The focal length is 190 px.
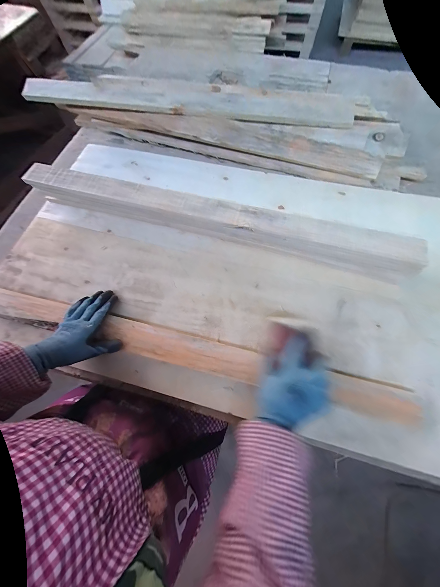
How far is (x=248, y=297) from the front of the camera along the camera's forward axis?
42.3 centimetres

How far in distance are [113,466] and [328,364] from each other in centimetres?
37.0

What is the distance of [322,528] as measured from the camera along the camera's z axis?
77.3 cm

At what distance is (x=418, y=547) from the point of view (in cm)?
69.1

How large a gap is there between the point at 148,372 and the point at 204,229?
337 mm

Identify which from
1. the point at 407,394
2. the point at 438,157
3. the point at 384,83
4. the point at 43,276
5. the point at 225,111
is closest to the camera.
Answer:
the point at 407,394

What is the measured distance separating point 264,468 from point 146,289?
0.386 m

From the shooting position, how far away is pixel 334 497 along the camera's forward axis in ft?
2.625

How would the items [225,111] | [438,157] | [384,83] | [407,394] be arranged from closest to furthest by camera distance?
[407,394] < [225,111] < [438,157] < [384,83]

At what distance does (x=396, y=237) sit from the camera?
1.195 ft

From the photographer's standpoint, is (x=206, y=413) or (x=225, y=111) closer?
(x=206, y=413)

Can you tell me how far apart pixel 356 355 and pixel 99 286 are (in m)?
0.572

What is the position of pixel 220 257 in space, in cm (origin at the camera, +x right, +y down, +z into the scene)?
(0.0, -8.5, 44.8)

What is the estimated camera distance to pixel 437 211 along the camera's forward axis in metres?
0.479

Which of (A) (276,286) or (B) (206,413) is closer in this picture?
(B) (206,413)

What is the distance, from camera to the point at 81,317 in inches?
14.50

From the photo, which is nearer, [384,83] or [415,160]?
[415,160]

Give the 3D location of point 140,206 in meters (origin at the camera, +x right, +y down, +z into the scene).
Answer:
(-0.184, -0.198, 0.427)

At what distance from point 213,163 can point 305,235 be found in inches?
14.46

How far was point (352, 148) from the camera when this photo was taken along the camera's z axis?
0.508m

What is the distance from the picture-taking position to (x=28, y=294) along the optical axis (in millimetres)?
418

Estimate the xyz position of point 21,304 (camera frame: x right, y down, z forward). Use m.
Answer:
(-0.429, 0.024, 0.400)

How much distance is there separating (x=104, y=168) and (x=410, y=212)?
2.812 feet
